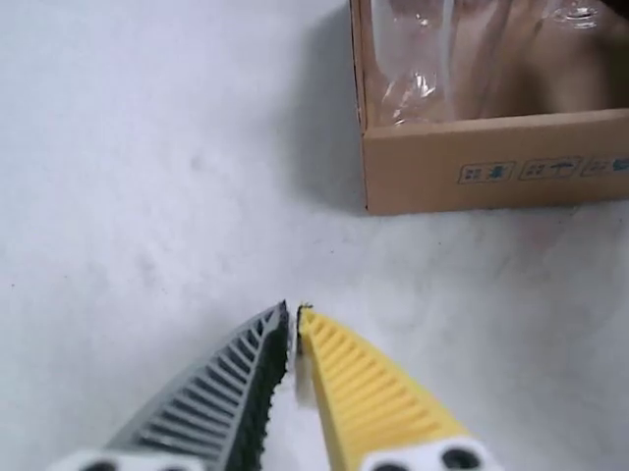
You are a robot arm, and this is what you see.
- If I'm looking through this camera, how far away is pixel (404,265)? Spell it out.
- one hundred seventy-six millimetres
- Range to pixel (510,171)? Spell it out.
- one hundred fifty-five millimetres
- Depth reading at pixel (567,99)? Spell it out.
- one hundred ninety-four millimetres
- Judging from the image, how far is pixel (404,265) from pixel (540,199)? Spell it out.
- fifty-seven millimetres
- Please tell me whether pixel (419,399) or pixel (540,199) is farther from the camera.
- pixel (540,199)
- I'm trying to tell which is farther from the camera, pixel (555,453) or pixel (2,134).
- pixel (2,134)
